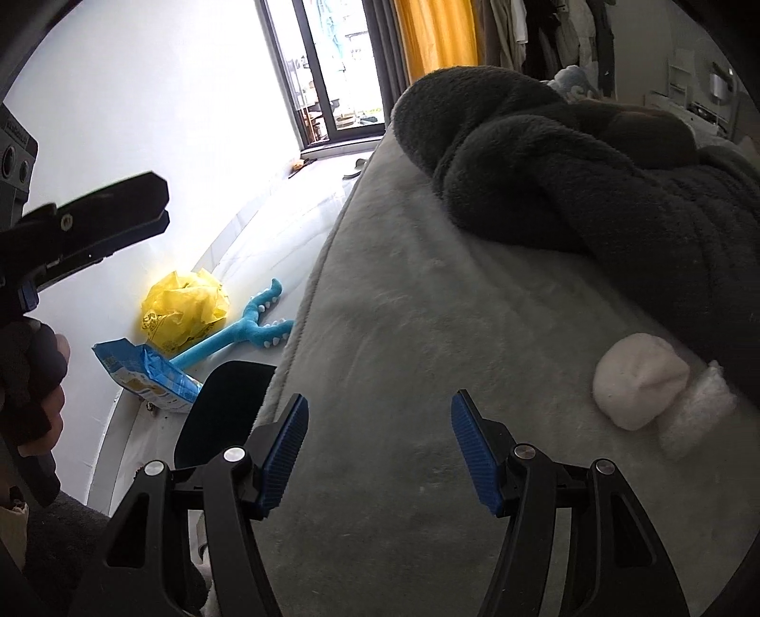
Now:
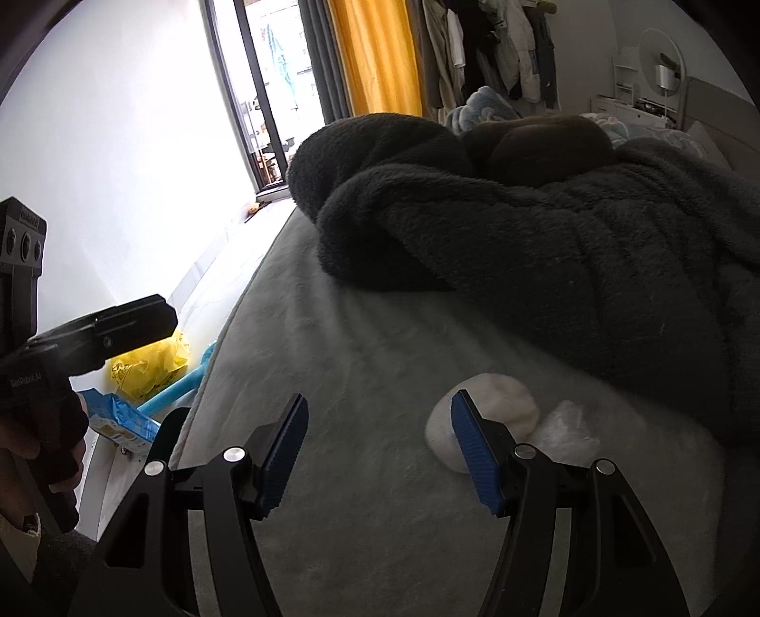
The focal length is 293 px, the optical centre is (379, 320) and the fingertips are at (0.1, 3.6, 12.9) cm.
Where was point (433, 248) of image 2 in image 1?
[594, 205]
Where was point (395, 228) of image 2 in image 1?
[553, 178]
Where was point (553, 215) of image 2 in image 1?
[673, 199]
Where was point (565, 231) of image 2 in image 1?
[686, 215]
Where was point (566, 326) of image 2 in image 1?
[687, 301]
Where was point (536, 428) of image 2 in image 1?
[686, 388]
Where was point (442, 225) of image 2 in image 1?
[601, 184]
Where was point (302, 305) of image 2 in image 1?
[426, 246]
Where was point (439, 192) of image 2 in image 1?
[594, 153]
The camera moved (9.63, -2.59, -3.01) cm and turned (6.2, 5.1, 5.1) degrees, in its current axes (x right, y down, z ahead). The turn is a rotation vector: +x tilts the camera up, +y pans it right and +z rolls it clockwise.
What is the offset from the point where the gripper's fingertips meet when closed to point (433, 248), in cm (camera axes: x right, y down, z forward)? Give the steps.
Same point in image 1: (594, 205)
Lens distortion: too large to triangulate
Estimated depth ≈ 21.8 cm
Right of the camera ≈ 4.1 cm
Down from the camera ≈ -5.5 cm
Offset = (right, down, depth) - fingertips = (4.1, -5.5, 21.8) - (0.1, 3.6, 12.9) = (4.0, -9.1, 8.9) cm
If I closed now, would that point be between the fingertips? no
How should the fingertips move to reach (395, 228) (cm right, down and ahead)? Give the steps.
Same point in image 1: (553, 178)
Lens distortion: too large to triangulate
Estimated depth ≈ 23.1 cm
Right of the camera ≈ 1.3 cm
Down from the camera ≈ -7.5 cm
Offset = (right, down, depth) - fingertips = (1.3, -7.5, 23.1) - (0.1, 3.6, 12.9) = (1.2, -11.1, 10.2) cm
If I closed now, would that point be between the fingertips? no
